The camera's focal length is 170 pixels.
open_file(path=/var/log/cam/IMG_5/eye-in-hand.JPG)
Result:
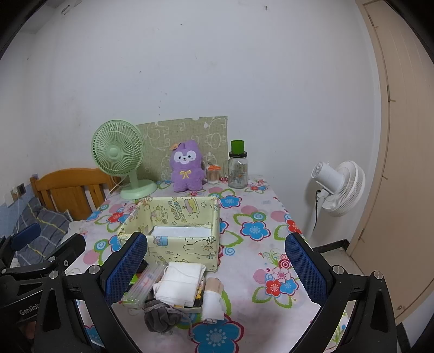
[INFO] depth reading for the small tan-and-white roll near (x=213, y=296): 24.2 centimetres
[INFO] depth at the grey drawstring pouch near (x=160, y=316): 19.2 centimetres
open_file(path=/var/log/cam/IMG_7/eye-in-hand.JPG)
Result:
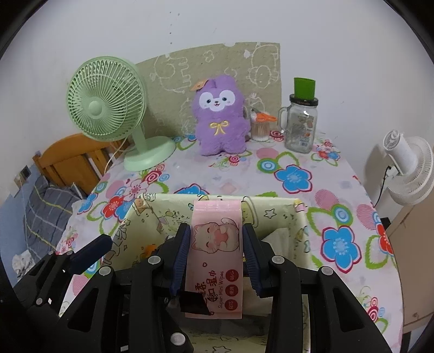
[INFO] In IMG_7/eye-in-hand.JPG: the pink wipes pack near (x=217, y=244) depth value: 11.5 centimetres
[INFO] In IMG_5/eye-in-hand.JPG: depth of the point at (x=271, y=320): 20.0 centimetres
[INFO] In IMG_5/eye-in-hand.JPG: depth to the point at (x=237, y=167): 64.4 centimetres
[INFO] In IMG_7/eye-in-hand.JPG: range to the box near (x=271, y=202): 16.8 centimetres
